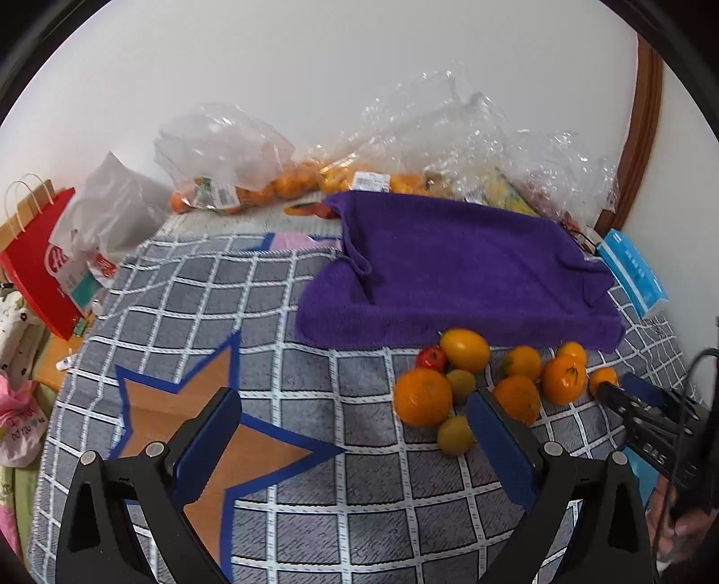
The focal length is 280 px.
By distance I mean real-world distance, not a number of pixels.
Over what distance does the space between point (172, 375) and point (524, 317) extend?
294mm

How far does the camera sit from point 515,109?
0.339 m

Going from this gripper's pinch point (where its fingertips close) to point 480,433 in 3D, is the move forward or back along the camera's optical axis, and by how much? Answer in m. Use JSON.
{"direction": "back", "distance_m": 0.035}

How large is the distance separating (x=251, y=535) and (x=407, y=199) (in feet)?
1.234

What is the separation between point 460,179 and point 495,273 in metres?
0.177

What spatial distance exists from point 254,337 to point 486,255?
0.918 feet

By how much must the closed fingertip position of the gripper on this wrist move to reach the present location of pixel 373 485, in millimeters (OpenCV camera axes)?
(12, 70, 13)

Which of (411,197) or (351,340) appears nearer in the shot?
(351,340)

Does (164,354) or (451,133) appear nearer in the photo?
(164,354)

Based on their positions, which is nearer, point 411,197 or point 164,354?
point 164,354

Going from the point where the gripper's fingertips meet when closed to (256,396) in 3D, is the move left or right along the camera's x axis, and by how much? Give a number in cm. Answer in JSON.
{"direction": "left", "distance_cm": 6.8}

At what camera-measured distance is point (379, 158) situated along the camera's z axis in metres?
0.370

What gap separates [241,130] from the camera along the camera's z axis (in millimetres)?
238

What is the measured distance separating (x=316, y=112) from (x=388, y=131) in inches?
4.99

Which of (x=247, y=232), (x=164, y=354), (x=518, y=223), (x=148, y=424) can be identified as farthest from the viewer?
(x=518, y=223)

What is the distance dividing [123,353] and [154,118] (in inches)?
17.42

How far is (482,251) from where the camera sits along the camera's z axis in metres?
0.318

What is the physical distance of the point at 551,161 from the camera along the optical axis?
294mm

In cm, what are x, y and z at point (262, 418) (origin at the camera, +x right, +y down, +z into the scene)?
(-6.2, 7.2, 17.0)

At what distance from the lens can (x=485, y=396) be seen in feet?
0.321

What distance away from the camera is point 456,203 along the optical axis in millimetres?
337

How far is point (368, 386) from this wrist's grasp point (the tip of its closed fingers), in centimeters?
6.9

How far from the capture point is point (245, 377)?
0.186m

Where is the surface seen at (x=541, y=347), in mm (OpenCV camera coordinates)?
(181, 33, 222)

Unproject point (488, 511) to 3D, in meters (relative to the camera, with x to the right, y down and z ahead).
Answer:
(0.086, 0.129, 0.128)

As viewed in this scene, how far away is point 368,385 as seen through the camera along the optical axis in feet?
0.644

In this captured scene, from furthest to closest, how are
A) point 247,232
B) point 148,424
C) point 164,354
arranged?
1. point 247,232
2. point 164,354
3. point 148,424
